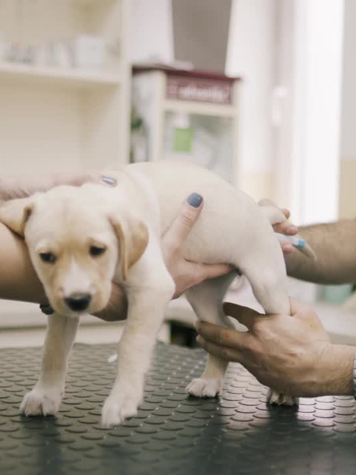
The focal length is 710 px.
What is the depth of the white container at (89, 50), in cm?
250.0
